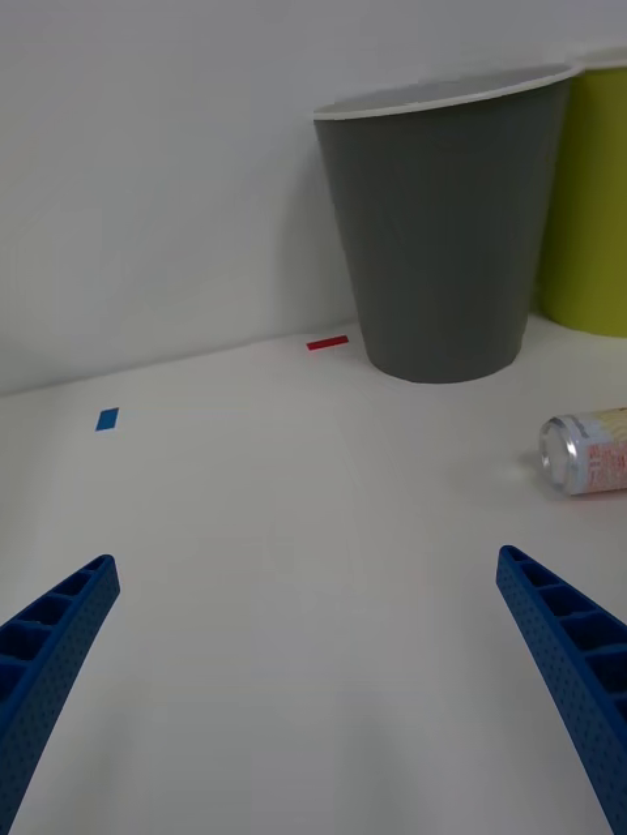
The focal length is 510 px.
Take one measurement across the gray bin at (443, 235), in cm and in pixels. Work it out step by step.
Actual span ≈ 27.9 cm
Opposite edges: (445, 79), (507, 366)
Apparent span = sqrt((507 - 445)^2 + (366 - 79)^2) = 294 px
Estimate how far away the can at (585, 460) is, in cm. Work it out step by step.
Actual span ≈ 5.2 cm
Opposite edges: (580, 414), (590, 494)
Apparent span = sqrt((590 - 580)^2 + (494 - 414)^2) = 81 px
Distance = focal length * actual span / apparent span = 510 * 5.2 / 81 = 32.7 cm
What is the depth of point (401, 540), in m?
0.338
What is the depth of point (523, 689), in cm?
24.9
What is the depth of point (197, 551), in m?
0.357
